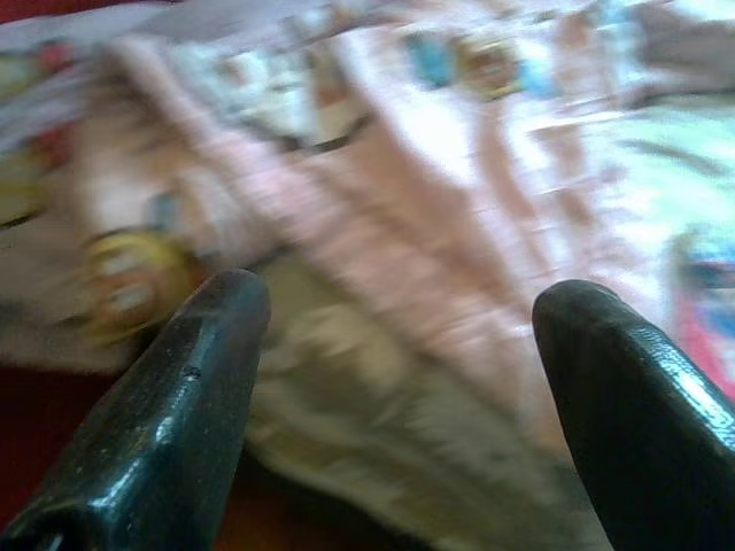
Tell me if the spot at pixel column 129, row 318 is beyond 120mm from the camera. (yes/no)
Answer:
Yes.
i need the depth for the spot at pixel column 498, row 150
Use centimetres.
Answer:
28.8cm.
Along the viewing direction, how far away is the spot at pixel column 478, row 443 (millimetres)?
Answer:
281mm.
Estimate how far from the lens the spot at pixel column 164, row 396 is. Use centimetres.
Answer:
6.0cm.
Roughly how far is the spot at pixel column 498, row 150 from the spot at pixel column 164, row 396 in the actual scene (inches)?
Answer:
10.6in.
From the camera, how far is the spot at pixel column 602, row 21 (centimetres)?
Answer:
38.6cm.
